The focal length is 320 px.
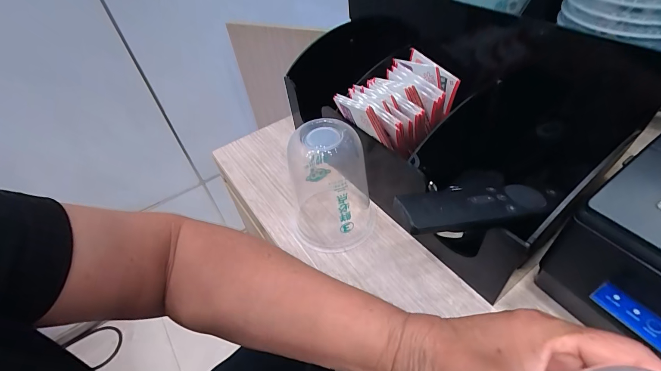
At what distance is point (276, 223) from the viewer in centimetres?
34.3

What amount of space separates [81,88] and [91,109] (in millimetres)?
90

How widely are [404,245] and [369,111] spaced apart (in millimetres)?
131

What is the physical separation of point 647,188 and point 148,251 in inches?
12.62

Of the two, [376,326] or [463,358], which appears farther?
[376,326]

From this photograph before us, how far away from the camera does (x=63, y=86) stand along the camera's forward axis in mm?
1241

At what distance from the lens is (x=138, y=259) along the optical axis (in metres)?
0.227

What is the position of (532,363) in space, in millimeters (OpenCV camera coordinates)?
(99, 88, 158)

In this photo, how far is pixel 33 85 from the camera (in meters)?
1.243

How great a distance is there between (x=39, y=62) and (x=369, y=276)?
1.528m

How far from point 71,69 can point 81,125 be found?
24.2cm

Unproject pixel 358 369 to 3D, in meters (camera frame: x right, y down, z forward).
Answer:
(0.018, 0.119, 0.208)

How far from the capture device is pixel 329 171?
34.8 centimetres

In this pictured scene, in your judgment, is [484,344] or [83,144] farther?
[83,144]

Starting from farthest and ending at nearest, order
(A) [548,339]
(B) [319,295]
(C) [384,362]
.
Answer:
(B) [319,295] → (C) [384,362] → (A) [548,339]

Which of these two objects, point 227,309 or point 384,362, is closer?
point 384,362

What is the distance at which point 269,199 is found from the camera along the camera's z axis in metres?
0.372

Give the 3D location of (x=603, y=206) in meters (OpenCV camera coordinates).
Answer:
(0.157, 0.012, 0.186)

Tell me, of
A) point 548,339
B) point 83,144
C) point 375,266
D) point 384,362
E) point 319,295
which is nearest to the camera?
point 548,339

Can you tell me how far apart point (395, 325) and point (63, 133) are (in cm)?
165.7

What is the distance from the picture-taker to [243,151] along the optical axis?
0.440m

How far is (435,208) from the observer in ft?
0.761

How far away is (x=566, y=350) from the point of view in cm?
16.1
